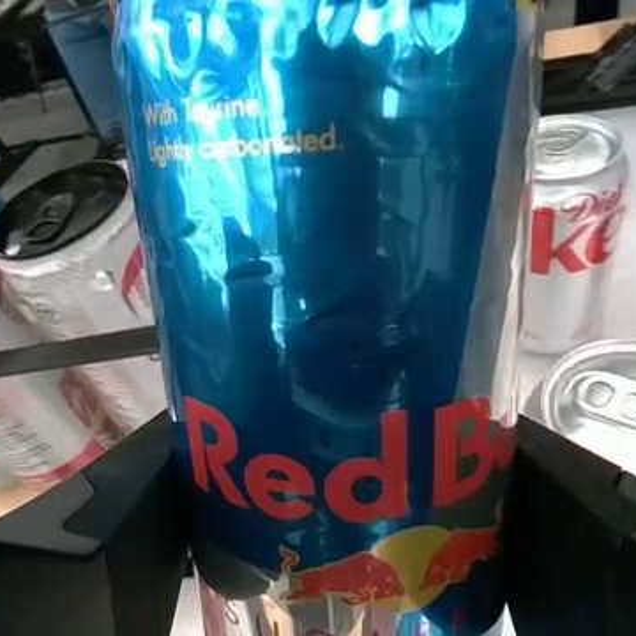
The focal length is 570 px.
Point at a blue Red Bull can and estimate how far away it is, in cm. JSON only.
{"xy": [331, 117], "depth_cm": 5.6}
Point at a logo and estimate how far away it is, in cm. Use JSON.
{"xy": [590, 212], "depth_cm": 25.8}
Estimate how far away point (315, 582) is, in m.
0.072
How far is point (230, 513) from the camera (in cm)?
7.4
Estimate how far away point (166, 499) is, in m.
0.079
